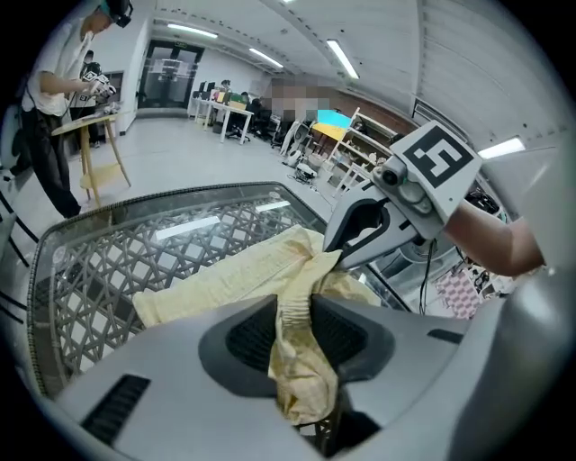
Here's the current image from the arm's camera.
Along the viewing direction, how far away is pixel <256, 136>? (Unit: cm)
Close to 368.5 centimetres.
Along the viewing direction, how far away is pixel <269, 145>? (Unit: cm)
Close to 351.0 centimetres.
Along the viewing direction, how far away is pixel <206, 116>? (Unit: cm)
Close to 247.6 centimetres.
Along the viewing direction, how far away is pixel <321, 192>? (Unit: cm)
Close to 250.9 centimetres.
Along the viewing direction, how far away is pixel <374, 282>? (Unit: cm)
Close to 29.5 centimetres.
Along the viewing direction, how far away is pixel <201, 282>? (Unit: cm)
Close to 13.9 centimetres.
